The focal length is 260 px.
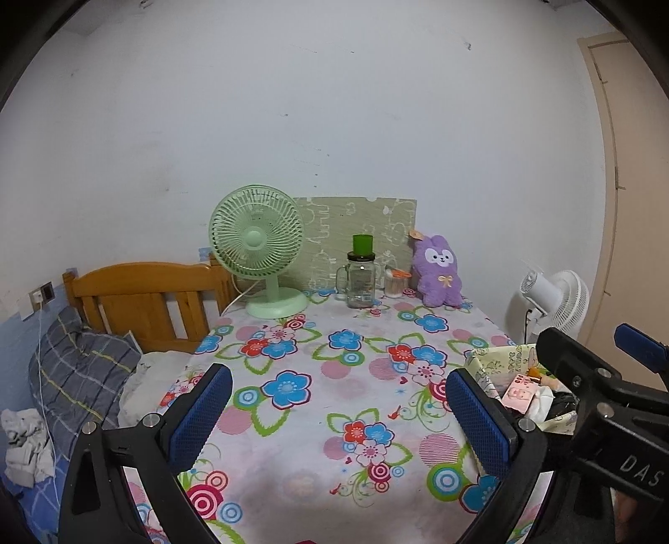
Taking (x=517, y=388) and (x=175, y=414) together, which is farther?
(x=517, y=388)

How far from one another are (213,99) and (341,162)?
0.469 metres

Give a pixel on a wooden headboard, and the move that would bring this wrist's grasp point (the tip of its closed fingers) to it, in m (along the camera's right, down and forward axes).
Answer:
[142, 301], offset (-0.720, -0.001, 0.622)

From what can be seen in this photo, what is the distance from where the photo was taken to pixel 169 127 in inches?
22.63

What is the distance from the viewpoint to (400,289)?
2.427 ft

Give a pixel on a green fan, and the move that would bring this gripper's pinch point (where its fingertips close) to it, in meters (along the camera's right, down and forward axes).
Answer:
(259, 247), offset (-0.163, -0.131, 0.388)

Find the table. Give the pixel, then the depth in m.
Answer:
[334,401], 0.372 m

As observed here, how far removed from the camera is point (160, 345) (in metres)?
0.820

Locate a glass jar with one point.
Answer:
(361, 275)

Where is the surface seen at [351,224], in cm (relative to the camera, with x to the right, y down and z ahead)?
(4.1, -20.1, 74.1)

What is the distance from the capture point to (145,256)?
725mm

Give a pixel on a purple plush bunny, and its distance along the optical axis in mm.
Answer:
[439,271], 672 mm

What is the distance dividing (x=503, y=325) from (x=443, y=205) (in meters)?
0.563

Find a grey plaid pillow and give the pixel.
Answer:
(79, 372)

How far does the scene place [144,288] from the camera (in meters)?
0.734

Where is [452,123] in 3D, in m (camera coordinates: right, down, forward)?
(0.362, -0.532, 0.623)

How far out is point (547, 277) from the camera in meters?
0.815

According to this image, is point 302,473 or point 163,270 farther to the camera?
point 163,270

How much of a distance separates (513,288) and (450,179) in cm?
49.6

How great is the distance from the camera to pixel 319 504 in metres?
0.212

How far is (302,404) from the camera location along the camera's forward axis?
366 millimetres

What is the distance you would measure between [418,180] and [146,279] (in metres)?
0.956
